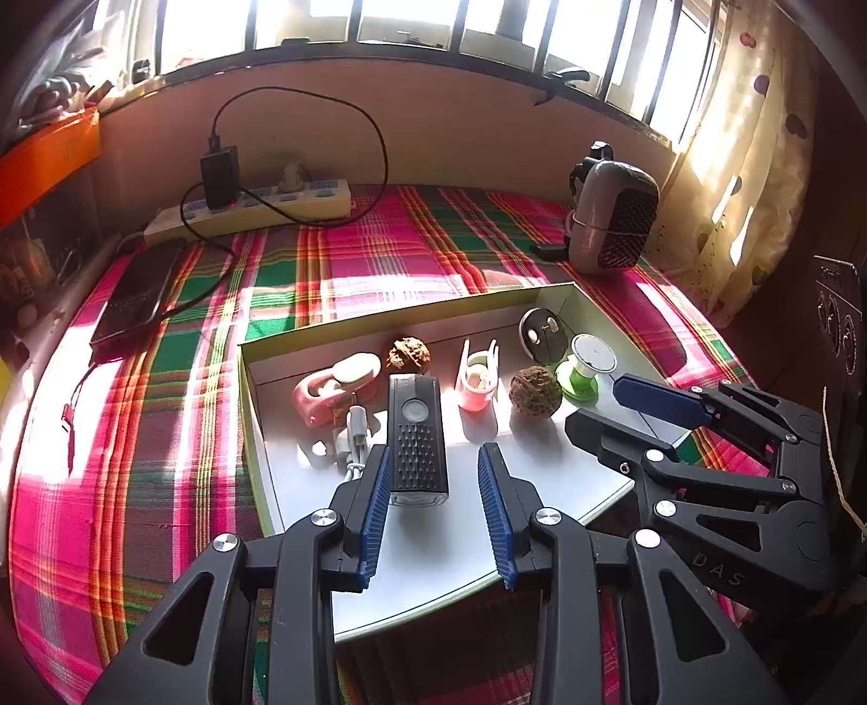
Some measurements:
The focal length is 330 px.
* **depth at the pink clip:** 8 inches
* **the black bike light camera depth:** 6 inches
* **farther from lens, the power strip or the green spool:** the power strip
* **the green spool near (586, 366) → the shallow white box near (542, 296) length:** 3 inches
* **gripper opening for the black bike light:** 1 inch
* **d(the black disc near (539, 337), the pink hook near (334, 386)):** 5 inches
